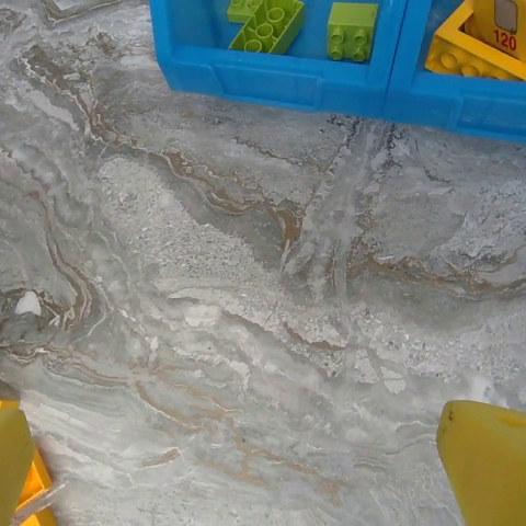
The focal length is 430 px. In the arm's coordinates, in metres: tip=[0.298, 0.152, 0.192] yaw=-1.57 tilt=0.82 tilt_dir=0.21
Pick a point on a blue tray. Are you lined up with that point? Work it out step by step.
Blue tray: pixel (195, 33)
Going straight down, the gripper lands at: (297, 421)
Gap right in the image ≈ -0.050 m
Gap up in the image ≈ 0.264 m
Image right, in the arm's axes = (cos(yaw), sin(yaw)) = (cos(-1.57), sin(-1.57)) = (0.001, -1.000)
Image up, in the arm's axes = (-sin(yaw), cos(yaw)) = (1.000, 0.001)
Move = gap right × image right + gap up × image up = -0.050 × (0.001, -1.000) + 0.264 × (1.000, 0.001) = (0.264, 0.050) m
Goal = tip + move = (0.298, 0.152) + (0.264, 0.050) = (0.562, 0.202) m
Distance to move = √(0.264² + 0.050²) = 0.269 m
Lined up (within 0.02 m)? 0.269 ≥ 0.02, so no
